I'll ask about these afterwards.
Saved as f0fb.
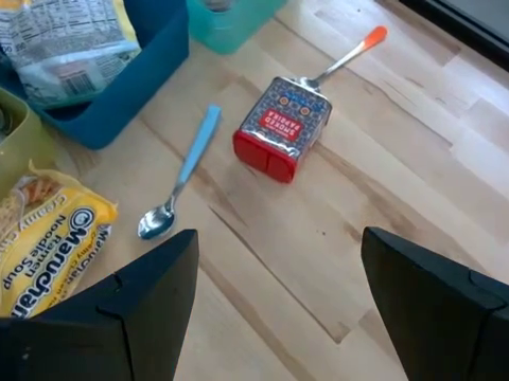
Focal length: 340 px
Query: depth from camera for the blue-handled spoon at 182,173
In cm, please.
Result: 34.8
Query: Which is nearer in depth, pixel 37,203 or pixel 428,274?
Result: pixel 428,274
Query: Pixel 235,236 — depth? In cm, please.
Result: 32.7
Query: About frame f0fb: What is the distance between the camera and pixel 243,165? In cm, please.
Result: 35.5
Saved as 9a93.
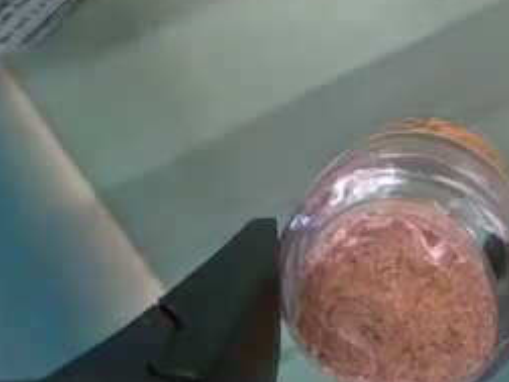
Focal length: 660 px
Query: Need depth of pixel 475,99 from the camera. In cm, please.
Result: 13.7
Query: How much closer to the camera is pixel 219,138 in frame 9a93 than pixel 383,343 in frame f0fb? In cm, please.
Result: 13.2
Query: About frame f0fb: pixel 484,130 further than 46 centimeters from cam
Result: no
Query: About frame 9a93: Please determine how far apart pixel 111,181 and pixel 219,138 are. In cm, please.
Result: 3.1
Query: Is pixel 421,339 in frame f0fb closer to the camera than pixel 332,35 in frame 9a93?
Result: yes
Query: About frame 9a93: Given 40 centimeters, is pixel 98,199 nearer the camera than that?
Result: yes
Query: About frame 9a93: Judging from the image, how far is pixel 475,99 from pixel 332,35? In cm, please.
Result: 3.5
